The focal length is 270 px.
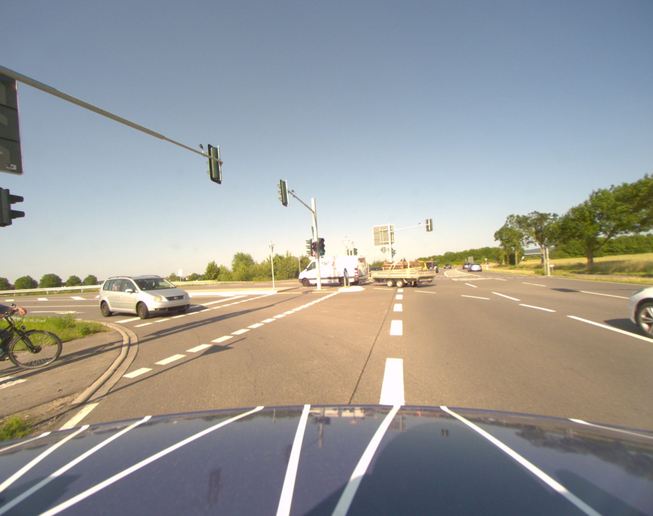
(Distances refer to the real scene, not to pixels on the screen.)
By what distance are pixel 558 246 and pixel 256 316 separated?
5636 cm

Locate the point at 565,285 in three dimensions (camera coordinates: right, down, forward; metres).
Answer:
(13.81, 1.63, 16.52)

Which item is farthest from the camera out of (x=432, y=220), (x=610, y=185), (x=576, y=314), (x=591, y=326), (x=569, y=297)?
(x=610, y=185)

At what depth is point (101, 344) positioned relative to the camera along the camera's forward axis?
6375mm

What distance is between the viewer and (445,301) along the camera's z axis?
11180 millimetres

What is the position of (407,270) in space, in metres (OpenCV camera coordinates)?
(4.95, 0.79, 16.88)

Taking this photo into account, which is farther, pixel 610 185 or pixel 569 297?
pixel 610 185

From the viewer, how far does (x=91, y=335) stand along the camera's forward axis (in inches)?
278

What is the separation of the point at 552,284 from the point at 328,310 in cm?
1505

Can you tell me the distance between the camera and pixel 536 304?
32.0 feet

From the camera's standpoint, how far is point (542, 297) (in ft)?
38.0

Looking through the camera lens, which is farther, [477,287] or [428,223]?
[428,223]

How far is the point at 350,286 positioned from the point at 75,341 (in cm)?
1561

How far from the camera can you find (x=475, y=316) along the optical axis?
8.02m

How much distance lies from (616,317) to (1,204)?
13469mm

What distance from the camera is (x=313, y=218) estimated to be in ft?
57.8

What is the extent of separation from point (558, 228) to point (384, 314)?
141ft

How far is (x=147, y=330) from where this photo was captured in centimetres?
775

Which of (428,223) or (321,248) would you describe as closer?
(321,248)

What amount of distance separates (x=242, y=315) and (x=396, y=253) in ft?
75.8

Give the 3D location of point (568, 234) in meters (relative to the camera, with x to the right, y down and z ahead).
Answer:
(32.09, -3.02, 38.33)

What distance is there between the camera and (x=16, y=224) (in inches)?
162

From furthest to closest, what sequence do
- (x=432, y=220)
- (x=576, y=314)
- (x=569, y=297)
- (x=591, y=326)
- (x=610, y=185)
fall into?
1. (x=610, y=185)
2. (x=432, y=220)
3. (x=569, y=297)
4. (x=576, y=314)
5. (x=591, y=326)
